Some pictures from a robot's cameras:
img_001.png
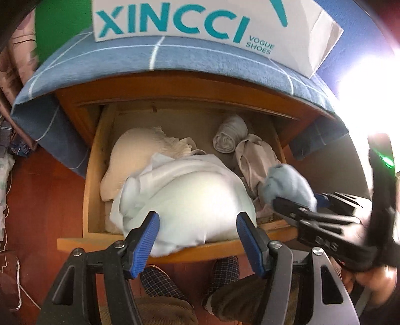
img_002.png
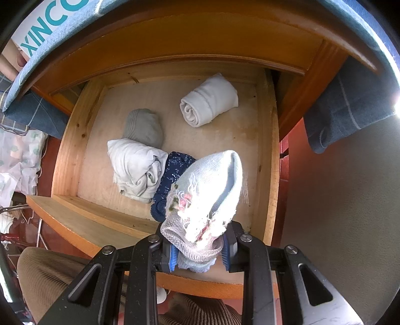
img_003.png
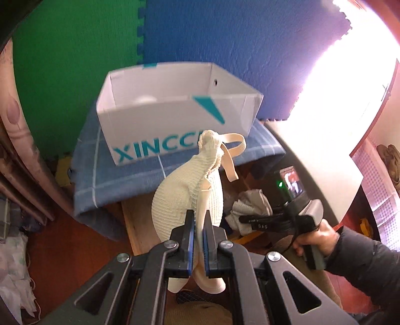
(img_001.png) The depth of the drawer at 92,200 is 19.4 centimetres.
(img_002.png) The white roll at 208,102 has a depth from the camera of 20.2 centimetres.
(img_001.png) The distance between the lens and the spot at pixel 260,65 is 10.3 centimetres.
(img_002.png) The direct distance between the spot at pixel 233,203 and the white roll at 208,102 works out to 16.7 centimetres.
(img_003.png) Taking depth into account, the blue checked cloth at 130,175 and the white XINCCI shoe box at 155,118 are 10.0 centimetres apart.
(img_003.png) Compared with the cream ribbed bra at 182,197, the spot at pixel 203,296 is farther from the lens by 35.2 centimetres.
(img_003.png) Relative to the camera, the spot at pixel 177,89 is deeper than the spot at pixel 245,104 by 14.4 centimetres.
